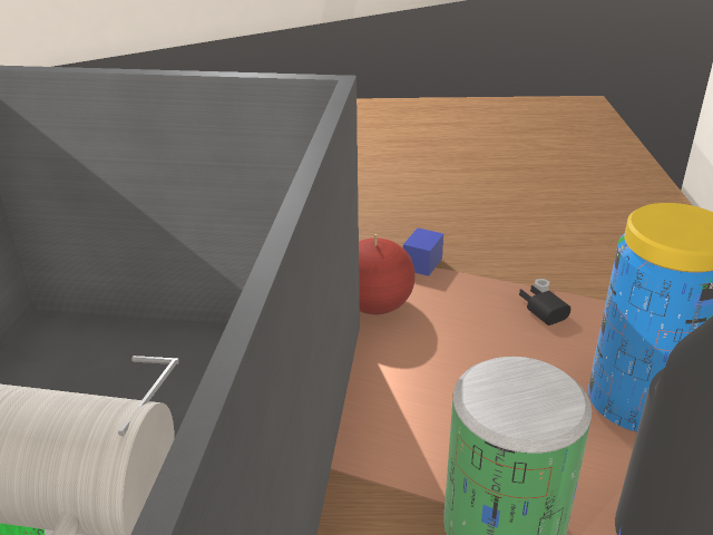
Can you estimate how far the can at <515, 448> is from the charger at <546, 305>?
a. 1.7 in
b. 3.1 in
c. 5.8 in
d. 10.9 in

d.

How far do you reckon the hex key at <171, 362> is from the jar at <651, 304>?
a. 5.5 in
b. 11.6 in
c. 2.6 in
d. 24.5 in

b.

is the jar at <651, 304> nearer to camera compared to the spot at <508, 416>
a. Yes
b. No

b.

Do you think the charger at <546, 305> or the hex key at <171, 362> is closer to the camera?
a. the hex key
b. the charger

a.

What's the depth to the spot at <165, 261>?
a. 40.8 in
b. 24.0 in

b.

